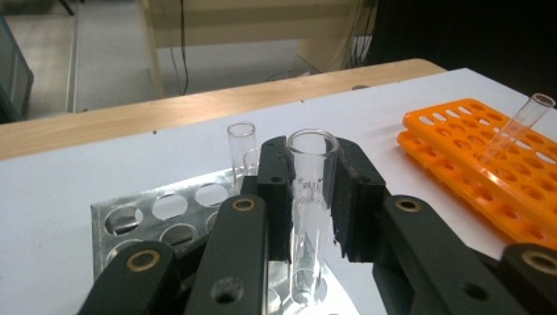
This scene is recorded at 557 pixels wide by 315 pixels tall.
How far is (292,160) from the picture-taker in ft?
0.308

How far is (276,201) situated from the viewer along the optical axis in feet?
0.271

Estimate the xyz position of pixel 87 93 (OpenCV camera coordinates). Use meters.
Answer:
(-1.093, -0.365, 1.619)

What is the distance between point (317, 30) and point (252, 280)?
1822mm

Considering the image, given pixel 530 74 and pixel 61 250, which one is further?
pixel 530 74

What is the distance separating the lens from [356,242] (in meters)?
0.084

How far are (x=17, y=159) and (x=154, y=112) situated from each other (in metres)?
0.155

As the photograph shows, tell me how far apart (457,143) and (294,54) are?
2.197 metres

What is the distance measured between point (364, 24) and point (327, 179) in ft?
6.217

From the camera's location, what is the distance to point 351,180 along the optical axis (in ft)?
0.269

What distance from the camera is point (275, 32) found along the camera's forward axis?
1577 mm

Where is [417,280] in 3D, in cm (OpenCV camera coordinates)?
(2.8, 2.5, 5.7)

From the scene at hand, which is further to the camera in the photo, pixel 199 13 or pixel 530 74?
pixel 199 13

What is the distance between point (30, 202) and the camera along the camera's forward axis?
235 millimetres

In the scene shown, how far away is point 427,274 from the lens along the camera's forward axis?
0.053 meters

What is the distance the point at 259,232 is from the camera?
0.064 m

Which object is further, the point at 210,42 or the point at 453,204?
the point at 210,42

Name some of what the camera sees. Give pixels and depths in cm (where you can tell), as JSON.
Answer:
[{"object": "clear glass test tube", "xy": [310, 217]}, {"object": "metal tube rack", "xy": [163, 210], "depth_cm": 15.4}]
